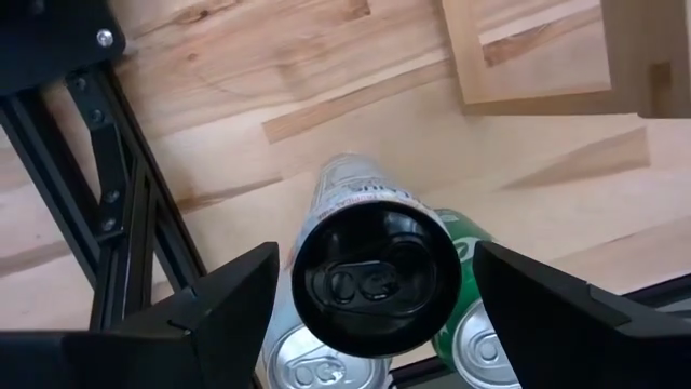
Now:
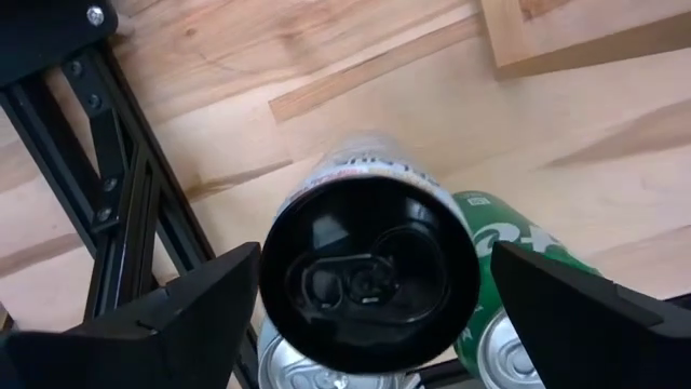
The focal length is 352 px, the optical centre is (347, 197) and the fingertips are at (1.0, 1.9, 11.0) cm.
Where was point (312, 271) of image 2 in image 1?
[333, 274]
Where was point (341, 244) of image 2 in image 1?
[356, 253]
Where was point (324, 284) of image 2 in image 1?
[342, 285]
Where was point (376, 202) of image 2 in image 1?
[384, 221]
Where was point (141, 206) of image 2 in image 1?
[141, 218]
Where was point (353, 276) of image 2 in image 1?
[366, 278]
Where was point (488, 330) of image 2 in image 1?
[461, 323]
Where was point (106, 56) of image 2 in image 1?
[108, 74]
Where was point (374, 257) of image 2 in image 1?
[382, 263]
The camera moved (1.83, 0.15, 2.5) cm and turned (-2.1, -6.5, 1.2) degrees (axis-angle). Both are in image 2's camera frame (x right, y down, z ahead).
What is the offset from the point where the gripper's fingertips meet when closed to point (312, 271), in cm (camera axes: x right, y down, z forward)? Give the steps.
In image 1: (333, 274)
Lens distortion: small
With the camera's turn undone = (333, 274) rotated by (2.1, 6.5, -1.2) degrees = (374, 261)
Disparity in x = 374 - 312 = 62 px
Pixels from centre = 374 - 347 = 27 px
Depth = (focal length * move right - pixels from centre * move ahead) / disparity = (352 * 1.83 - 27 * 2.5) / 62 = (644.16 - 67.5) / 62 = 576.66 / 62 = 9.3 cm
Right of the camera = (x - centre x) * depth / focal length = (312 - 347) * 9.3 / 352 = -0.9 cm
Down from the camera = (y - centre y) * depth / focal length = (271 - 197) * 9.3 / 352 = 2.0 cm
From the fingertips = (right, down, depth) - fingertips = (-0.9, 2.0, 9.3) - (1.0, 1.9, 11.0) = (-1.9, 0.1, -1.7) cm
If I closed now, would that point be between the fingertips? yes
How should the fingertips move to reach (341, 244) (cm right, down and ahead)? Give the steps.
In image 1: (356, 253)
Lens distortion: small
With the camera's turn undone = (356, 253) rotated by (2.1, 6.5, -1.2) degrees = (397, 240)
Disparity in x = 397 - 341 = 56 px
Pixels from centre = 397 - 347 = 50 px
Depth = (focal length * move right - pixels from centre * move ahead) / disparity = (352 * 1.83 - 50 * 2.5) / 56 = (644.16 - 125) / 56 = 519.16 / 56 = 9.3 cm
Right of the camera = (x - centre x) * depth / focal length = (341 - 347) * 9.3 / 352 = -0.2 cm
Down from the camera = (y - centre y) * depth / focal length = (244 - 197) * 9.3 / 352 = 1.2 cm
From the fingertips = (right, down, depth) - fingertips = (-0.2, 1.2, 9.3) - (1.0, 1.9, 11.0) = (-1.2, -0.7, -1.7) cm
If I closed now, would that point be between the fingertips? maybe
